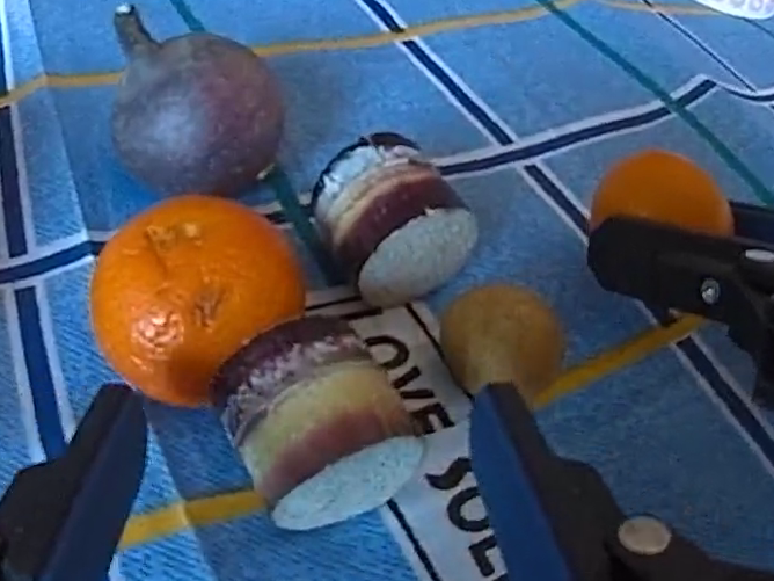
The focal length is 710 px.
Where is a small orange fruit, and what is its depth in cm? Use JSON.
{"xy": [196, 276], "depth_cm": 13.5}
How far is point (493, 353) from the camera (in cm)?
14.7
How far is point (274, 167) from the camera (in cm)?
21.1
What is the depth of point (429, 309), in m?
0.175
